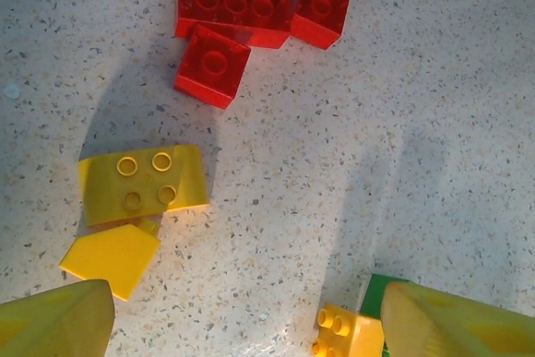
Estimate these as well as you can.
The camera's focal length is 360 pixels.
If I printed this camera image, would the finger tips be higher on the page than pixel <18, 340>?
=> yes
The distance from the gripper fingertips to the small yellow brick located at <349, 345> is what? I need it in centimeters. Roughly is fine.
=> 11
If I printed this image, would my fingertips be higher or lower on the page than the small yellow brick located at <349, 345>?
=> higher
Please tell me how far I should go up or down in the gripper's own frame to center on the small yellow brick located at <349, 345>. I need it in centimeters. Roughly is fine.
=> down 8
